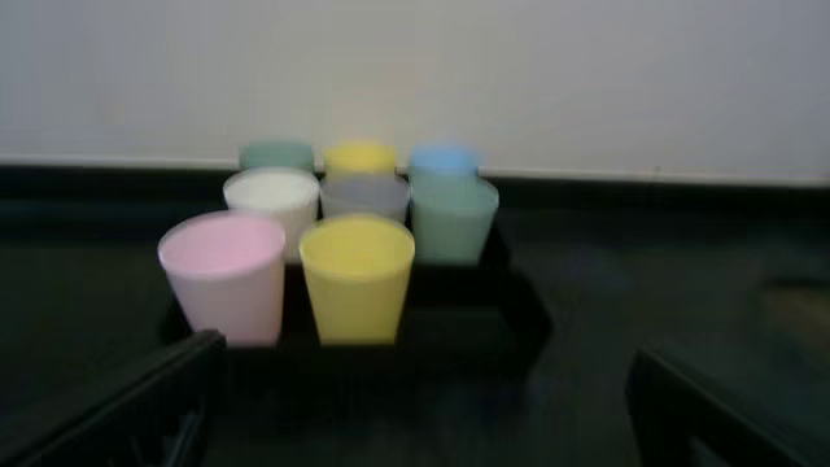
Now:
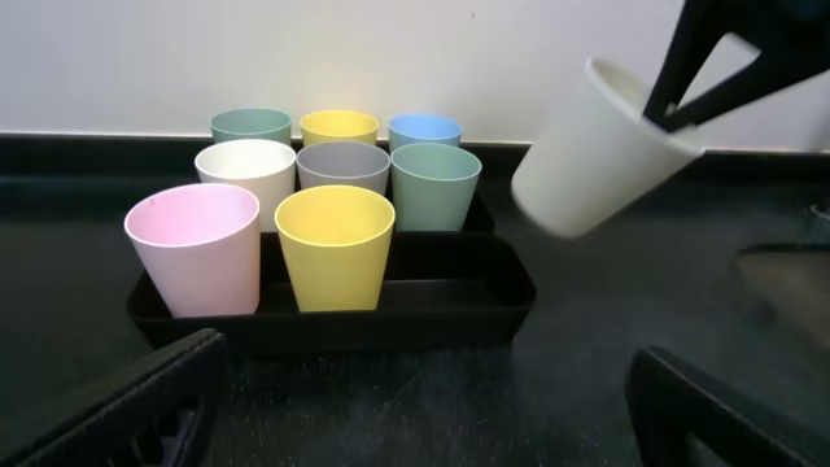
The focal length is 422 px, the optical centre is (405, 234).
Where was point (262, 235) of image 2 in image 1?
[287, 266]
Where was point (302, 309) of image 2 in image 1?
[323, 340]
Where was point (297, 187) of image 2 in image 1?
[319, 216]
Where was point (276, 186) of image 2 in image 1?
[299, 214]
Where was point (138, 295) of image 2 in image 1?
[168, 321]
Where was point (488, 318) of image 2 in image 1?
[505, 352]
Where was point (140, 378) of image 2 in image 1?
on the gripper
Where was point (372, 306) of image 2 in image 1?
[391, 339]
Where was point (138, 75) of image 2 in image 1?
[170, 107]
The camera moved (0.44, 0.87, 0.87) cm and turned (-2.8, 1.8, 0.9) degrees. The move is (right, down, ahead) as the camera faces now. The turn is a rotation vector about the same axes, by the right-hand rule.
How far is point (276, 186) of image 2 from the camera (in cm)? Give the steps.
Same point in image 1: (299, 214)
Lens distortion: small
With the camera's turn undone = (299, 214) rotated by (2.8, -1.8, -0.9) degrees = (284, 195)
Shift in y = 195 − 186 = 9 px, too small to triangulate
Depth ≈ 32.6 cm
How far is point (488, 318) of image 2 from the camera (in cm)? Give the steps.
Same point in image 1: (505, 352)
Lens distortion: small
With the camera's turn undone = (505, 352) rotated by (2.8, -1.8, -0.9) degrees = (492, 328)
Shift in y = 328 − 318 = 10 px
Pixels from centre = 328 − 234 = 94 px
Depth = (focal length × move down − pixels from centre × move ahead) / shift = (422 × 0.87 − 94 × 0.87) / 10 = (367.14 − 81.78) / 10 = 285.36 / 10 = 28.5 cm
